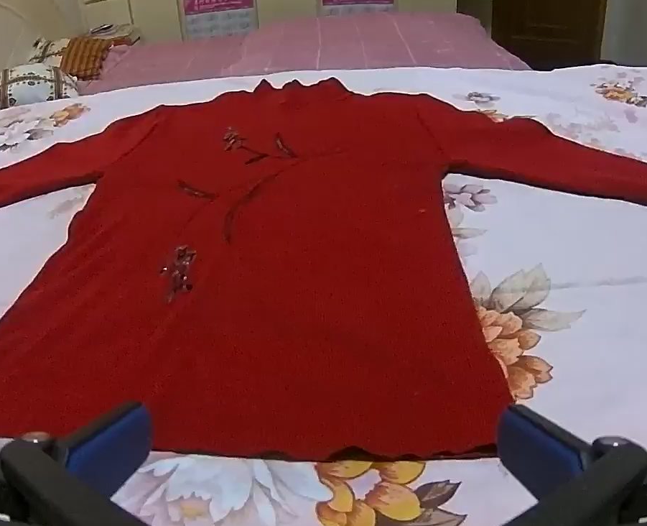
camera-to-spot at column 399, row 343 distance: 32.5 cm.
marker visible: N.
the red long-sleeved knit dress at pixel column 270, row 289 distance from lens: 37.6 cm.
